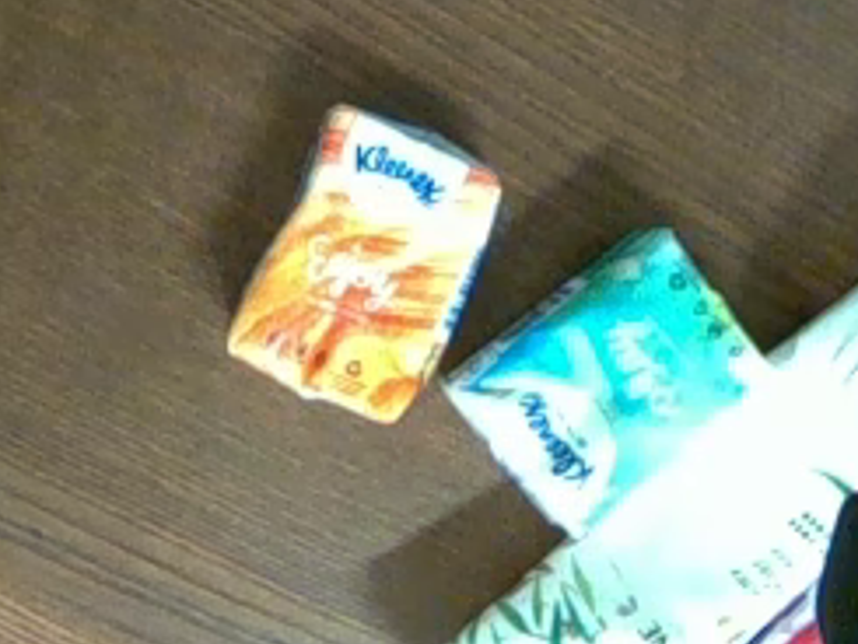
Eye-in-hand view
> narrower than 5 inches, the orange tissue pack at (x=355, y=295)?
Yes.
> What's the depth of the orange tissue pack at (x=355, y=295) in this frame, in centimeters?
31.3
